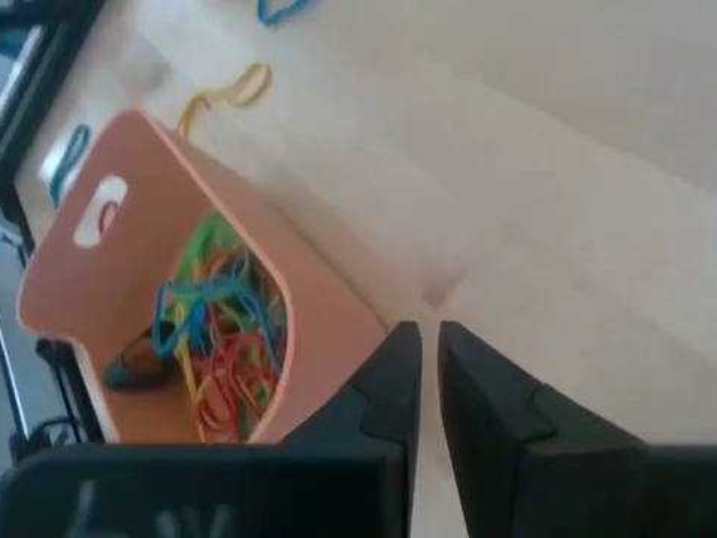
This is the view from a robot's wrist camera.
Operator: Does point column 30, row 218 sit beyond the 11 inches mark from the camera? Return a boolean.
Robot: true
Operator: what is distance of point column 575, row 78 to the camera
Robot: approximately 19.4 centimeters
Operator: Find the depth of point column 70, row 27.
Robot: approximately 55.1 centimeters
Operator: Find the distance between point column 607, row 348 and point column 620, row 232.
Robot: approximately 4.3 centimeters
